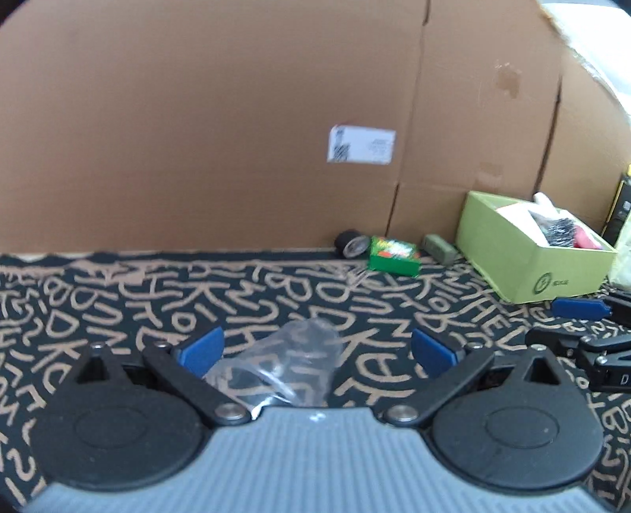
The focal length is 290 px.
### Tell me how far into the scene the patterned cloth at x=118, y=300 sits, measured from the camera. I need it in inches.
about 9.0 inches

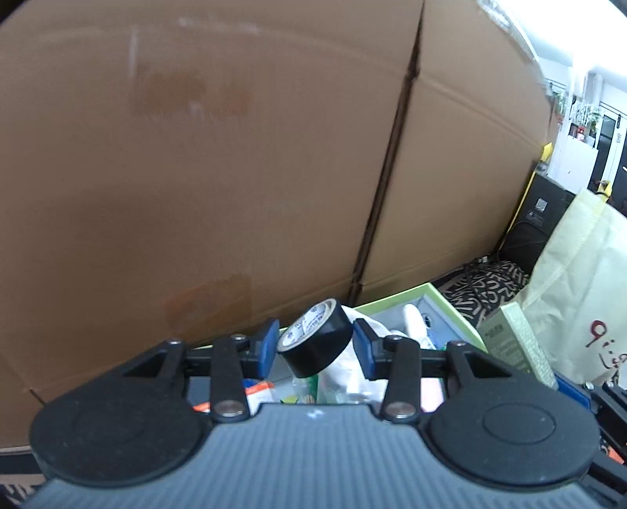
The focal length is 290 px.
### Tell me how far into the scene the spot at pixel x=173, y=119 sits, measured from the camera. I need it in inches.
about 5.1 inches

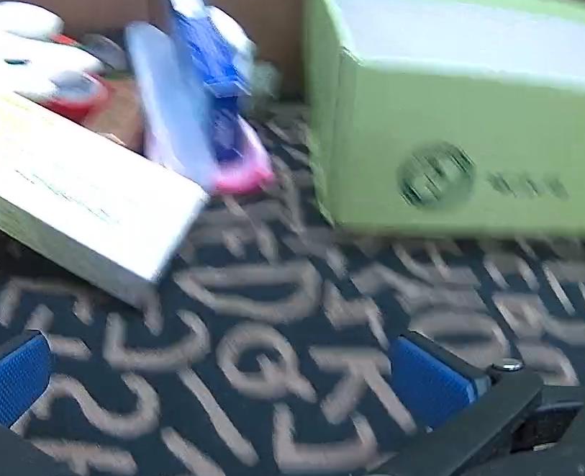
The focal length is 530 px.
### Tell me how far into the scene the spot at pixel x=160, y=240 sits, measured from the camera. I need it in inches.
about 8.1 inches

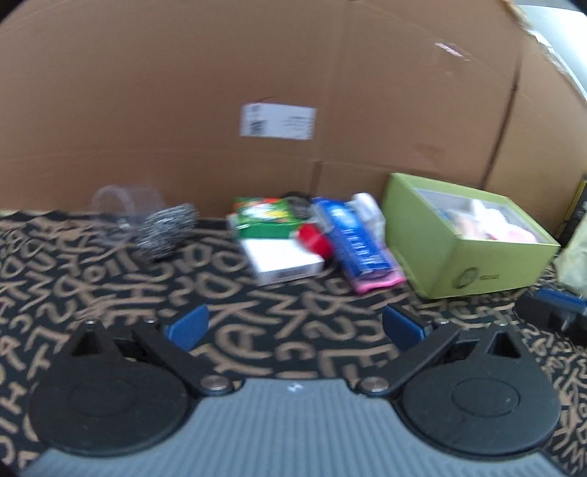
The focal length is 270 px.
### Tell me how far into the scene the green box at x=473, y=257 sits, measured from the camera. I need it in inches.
about 9.6 inches

